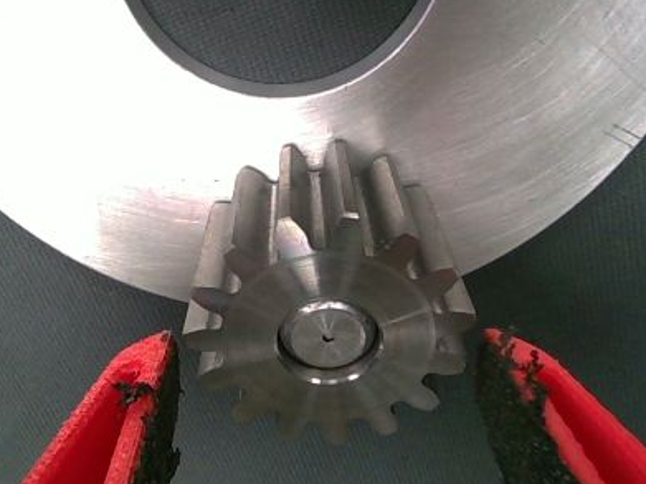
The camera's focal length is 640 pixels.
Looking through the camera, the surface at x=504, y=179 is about 10.9 cm away.
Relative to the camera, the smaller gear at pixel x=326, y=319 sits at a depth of 9.0 cm.
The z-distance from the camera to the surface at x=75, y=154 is 10.3 cm.
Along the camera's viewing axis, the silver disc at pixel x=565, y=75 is 10.0 cm out.
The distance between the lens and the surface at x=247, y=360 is 9.2 cm.
